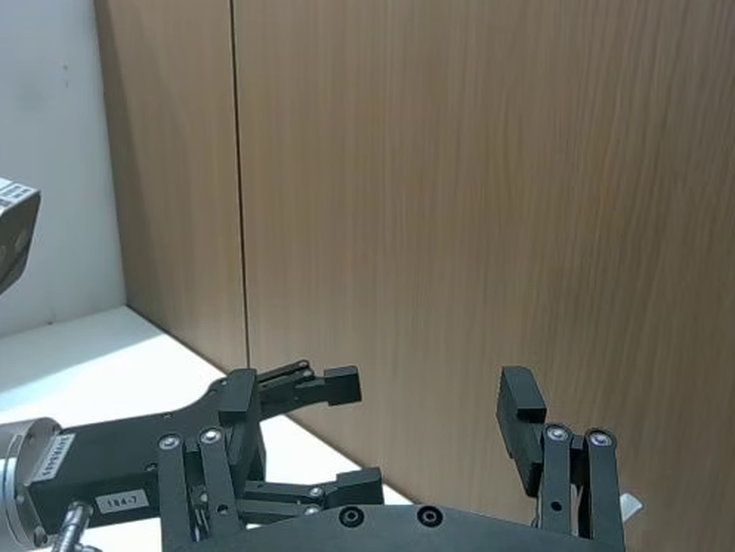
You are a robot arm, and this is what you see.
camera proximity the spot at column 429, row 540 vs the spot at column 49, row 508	The spot at column 429, row 540
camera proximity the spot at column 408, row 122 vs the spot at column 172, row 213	The spot at column 408, row 122
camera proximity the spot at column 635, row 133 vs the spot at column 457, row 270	The spot at column 635, row 133
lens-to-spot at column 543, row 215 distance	391 millimetres
